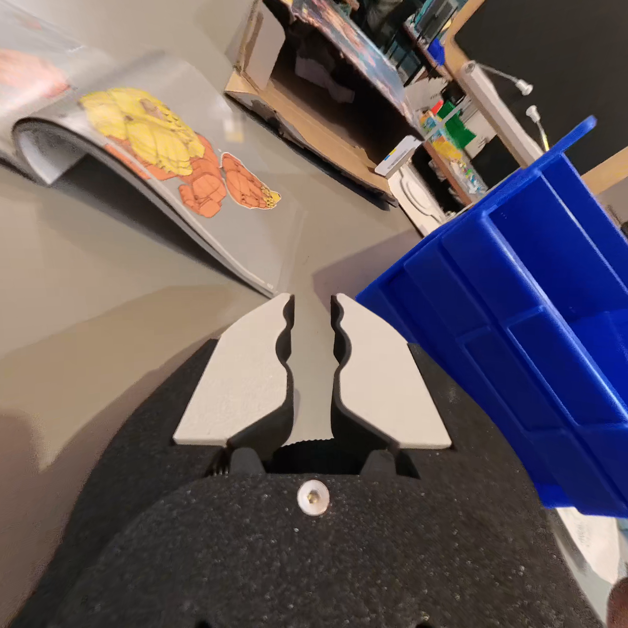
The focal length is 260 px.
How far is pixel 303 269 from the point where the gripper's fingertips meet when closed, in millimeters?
99

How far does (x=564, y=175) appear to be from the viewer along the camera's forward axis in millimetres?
315

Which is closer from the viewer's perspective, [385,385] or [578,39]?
[385,385]

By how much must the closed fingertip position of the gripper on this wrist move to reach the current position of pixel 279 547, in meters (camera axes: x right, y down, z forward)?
(-0.005, 0.047, -0.101)

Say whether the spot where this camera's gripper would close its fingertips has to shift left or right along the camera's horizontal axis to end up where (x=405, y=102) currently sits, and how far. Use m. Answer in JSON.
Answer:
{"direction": "right", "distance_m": 0.147}

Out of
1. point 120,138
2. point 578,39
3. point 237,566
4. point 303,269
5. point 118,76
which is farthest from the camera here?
point 578,39

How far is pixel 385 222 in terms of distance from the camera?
378 millimetres

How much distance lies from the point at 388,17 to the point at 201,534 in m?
4.365

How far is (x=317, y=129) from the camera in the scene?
1.223 ft

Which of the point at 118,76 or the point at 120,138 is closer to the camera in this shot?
the point at 120,138

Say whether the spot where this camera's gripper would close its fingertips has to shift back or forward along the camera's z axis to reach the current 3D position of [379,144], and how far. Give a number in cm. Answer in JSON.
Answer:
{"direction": "forward", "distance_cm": 31.4}

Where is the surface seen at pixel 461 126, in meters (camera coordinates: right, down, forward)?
(0.907, -1.158, 1.626)

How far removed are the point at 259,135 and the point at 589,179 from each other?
1.577 feet

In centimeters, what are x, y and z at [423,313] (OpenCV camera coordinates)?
(8.0, 0.0, 19.3)

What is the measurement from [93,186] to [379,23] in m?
4.139

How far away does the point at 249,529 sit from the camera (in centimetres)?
4.5

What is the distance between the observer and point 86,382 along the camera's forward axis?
0.396 ft

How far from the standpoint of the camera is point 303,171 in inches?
12.19

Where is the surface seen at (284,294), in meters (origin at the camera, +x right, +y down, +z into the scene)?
(-0.014, -0.009, 0.123)

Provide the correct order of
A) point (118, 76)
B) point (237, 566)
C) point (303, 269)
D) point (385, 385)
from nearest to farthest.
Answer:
point (237, 566) < point (385, 385) < point (118, 76) < point (303, 269)

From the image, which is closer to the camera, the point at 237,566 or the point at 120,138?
the point at 237,566

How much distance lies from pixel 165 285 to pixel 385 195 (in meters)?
0.321

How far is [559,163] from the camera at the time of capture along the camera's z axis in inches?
12.32

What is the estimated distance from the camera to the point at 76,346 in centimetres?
12.4

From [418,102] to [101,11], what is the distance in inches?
174.40

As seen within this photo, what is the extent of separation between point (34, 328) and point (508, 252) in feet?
0.781

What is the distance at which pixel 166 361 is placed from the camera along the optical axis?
143 mm
